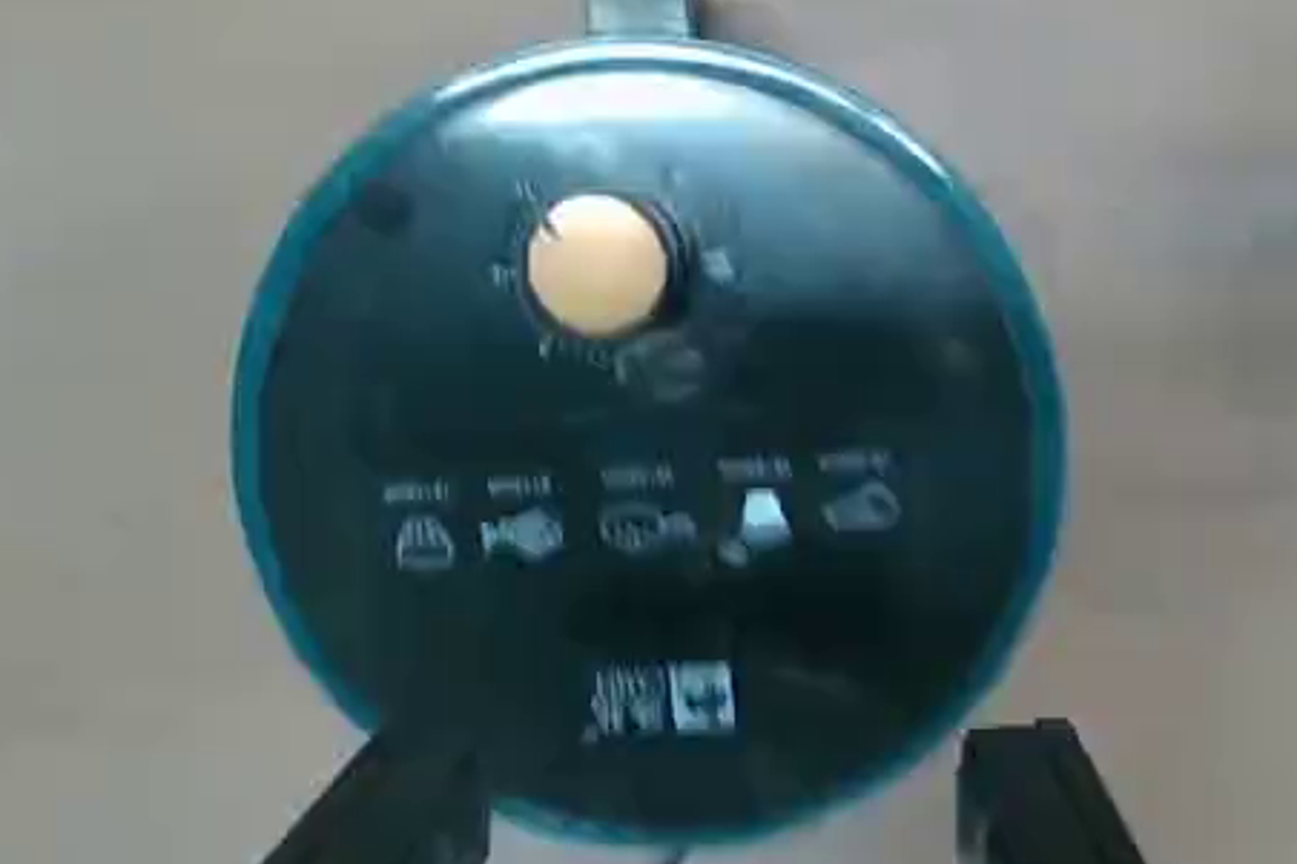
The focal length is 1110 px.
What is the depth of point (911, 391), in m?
0.270
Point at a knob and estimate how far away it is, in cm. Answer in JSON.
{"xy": [598, 256], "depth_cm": 24.6}
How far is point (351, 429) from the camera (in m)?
0.276
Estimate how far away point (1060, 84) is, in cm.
50.6
